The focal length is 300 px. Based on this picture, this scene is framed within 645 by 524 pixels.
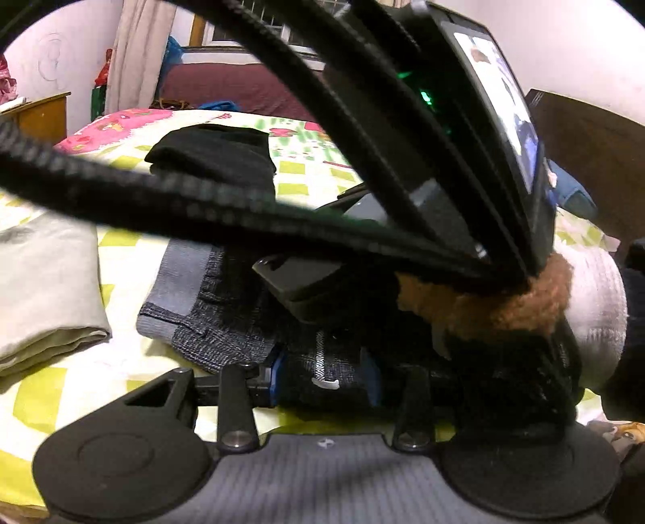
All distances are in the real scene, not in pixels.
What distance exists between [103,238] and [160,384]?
31.5 cm

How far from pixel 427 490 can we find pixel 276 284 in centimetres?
9.0

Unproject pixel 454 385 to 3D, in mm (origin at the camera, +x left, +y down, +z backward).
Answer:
(-41, 33, -84)

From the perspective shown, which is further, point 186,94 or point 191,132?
point 186,94

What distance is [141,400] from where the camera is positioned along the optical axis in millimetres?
72

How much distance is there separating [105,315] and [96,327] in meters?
0.024

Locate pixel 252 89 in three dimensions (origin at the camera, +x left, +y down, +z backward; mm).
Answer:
(510, -1370, -1814)

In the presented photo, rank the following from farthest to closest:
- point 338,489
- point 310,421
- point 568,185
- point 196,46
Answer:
point 196,46 → point 568,185 → point 310,421 → point 338,489

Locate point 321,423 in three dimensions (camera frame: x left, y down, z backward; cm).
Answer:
(0.2, 9.5, -18.4)

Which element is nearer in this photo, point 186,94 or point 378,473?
point 378,473

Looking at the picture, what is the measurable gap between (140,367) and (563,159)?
1511 millimetres

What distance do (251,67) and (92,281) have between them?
2.211 metres

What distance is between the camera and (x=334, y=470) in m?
0.051

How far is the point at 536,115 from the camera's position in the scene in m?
1.089

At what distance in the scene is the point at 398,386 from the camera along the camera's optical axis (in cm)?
9.2

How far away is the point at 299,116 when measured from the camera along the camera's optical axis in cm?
195.1

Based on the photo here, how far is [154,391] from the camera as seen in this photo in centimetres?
7.8

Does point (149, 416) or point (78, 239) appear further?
point (78, 239)

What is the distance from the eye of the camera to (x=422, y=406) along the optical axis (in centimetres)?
7.4

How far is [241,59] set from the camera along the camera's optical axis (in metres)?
1.788

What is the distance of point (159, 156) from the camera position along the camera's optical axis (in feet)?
1.245

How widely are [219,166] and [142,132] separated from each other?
594mm

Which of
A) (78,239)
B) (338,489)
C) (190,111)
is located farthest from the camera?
(190,111)
